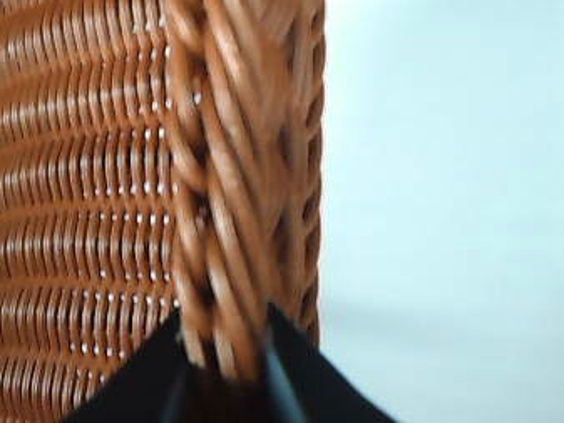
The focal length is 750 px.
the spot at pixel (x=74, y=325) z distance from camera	22.0 centimetres.
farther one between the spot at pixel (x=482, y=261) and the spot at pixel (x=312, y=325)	The spot at pixel (x=482, y=261).
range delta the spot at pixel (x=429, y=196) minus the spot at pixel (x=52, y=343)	12.5 centimetres.
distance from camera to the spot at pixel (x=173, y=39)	11.6 centimetres.
